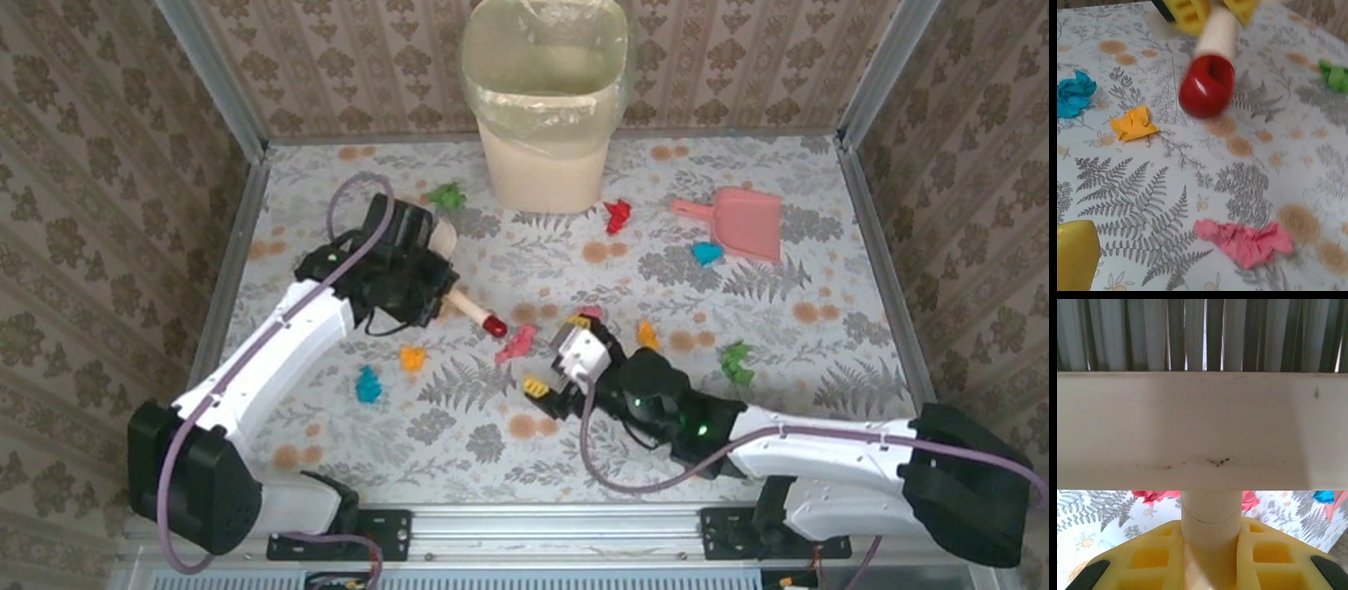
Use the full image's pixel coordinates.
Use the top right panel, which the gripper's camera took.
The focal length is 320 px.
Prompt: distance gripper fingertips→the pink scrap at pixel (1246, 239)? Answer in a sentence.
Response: From the end effector fingertips to the pink scrap at pixel (1246, 239) it is 7.4 in.

